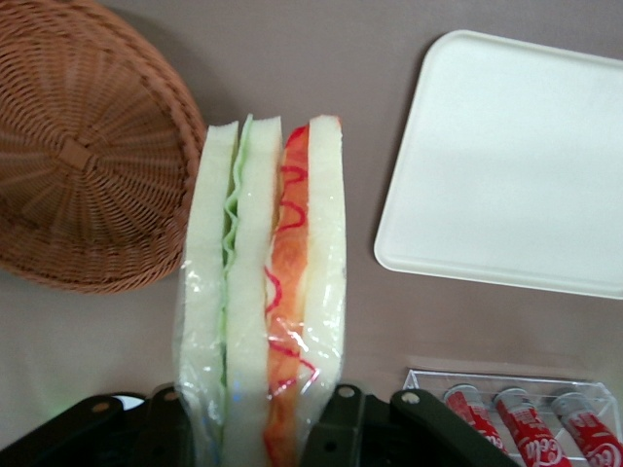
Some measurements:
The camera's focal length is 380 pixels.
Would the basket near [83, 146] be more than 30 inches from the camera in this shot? No.
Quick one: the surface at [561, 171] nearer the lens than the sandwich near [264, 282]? No.
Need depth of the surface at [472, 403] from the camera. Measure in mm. About 556 millimetres from the camera.
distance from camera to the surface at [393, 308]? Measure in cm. That's 50.7 centimetres.
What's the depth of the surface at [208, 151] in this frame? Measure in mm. I'd say 131 millimetres.
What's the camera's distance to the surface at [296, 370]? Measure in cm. About 10.5 centimetres from the camera.
